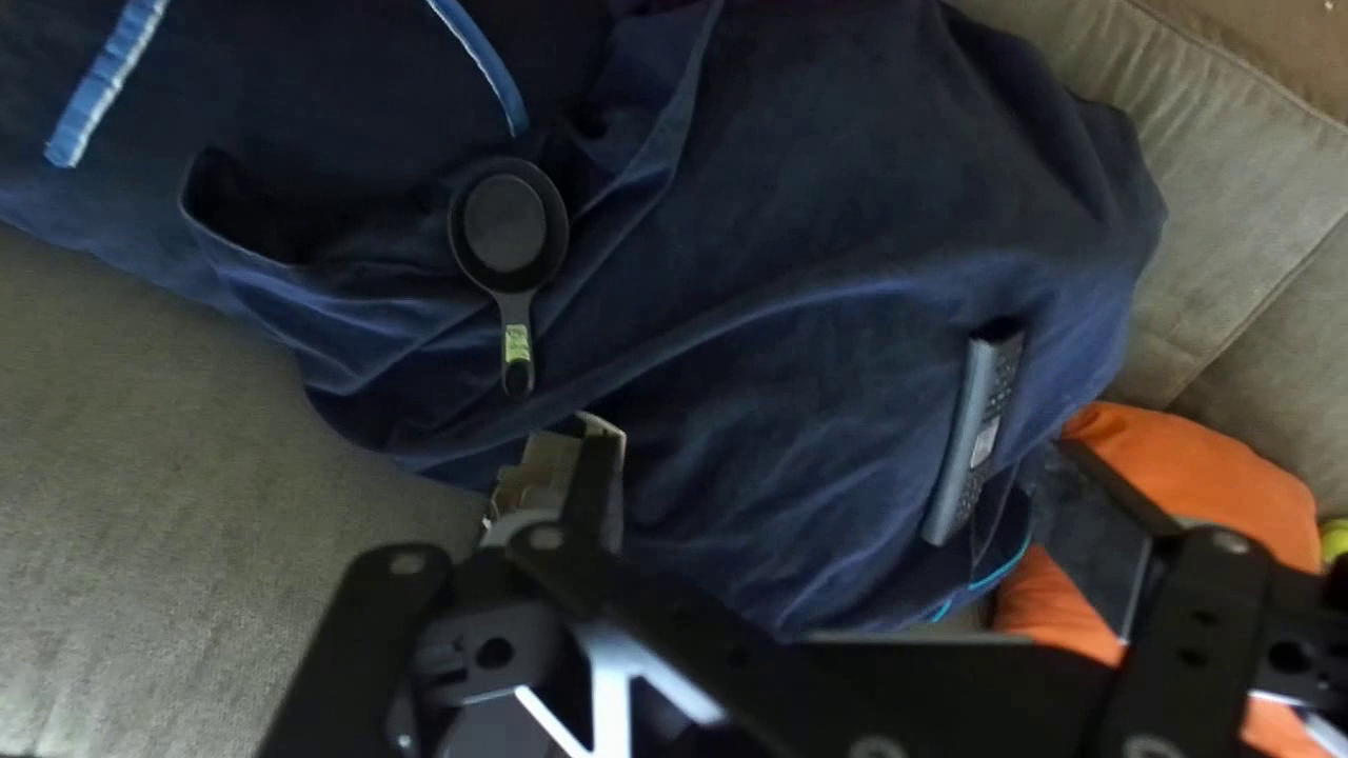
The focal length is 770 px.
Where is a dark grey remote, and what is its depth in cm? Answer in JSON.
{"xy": [998, 338], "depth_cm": 56.3}
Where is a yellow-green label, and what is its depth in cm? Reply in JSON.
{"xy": [517, 333], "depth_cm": 55.5}
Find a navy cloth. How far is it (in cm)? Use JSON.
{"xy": [849, 191], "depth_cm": 56.4}
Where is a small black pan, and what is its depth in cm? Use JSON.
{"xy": [508, 208], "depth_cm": 55.4}
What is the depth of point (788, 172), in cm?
56.5
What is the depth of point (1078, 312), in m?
0.61
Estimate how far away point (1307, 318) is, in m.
0.84
